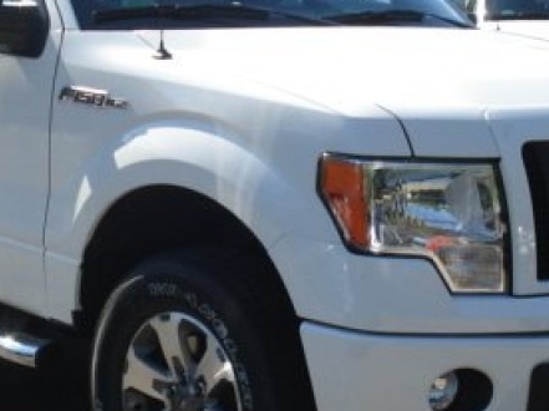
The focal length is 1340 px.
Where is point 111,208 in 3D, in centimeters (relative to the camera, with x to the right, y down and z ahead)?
(-49, 1, 398)

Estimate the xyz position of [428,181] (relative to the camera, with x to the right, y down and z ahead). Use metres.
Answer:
(0.38, -0.06, 3.36)

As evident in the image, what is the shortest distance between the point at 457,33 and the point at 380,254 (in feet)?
5.17

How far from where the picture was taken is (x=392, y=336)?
330 centimetres

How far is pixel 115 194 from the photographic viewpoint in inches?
154

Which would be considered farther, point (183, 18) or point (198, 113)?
point (183, 18)

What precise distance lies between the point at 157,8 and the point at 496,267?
156 centimetres

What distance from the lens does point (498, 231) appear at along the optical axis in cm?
336

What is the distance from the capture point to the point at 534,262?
3382 mm

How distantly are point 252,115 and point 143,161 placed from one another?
0.41 meters

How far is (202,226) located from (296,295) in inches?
24.6

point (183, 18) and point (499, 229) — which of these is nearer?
point (499, 229)

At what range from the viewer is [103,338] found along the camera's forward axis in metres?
3.99

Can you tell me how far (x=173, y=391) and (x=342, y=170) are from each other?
0.92 meters

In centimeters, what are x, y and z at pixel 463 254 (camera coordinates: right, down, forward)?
(47, 12, 335)

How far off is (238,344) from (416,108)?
0.77m

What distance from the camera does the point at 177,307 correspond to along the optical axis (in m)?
3.75

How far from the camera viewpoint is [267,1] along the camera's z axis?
15.1 ft

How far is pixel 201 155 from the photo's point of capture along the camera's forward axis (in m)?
3.64

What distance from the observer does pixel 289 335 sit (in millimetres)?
3540
